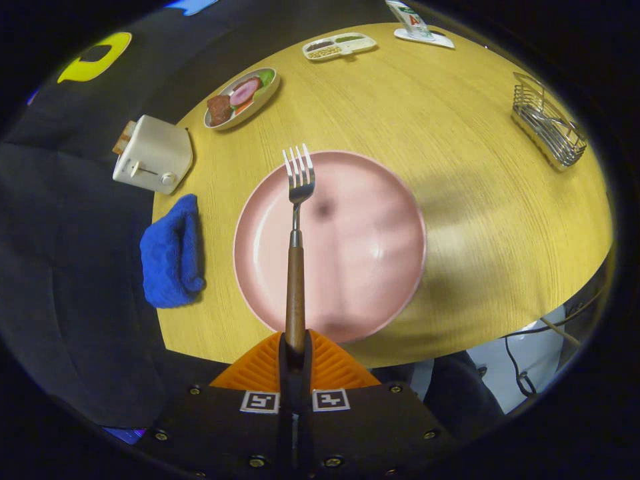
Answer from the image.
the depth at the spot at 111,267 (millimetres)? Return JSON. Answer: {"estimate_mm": 437}
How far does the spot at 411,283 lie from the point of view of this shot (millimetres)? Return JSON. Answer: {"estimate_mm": 152}
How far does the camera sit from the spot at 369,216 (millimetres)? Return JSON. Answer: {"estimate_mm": 185}
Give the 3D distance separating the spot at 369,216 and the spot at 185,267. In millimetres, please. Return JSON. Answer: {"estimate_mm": 248}
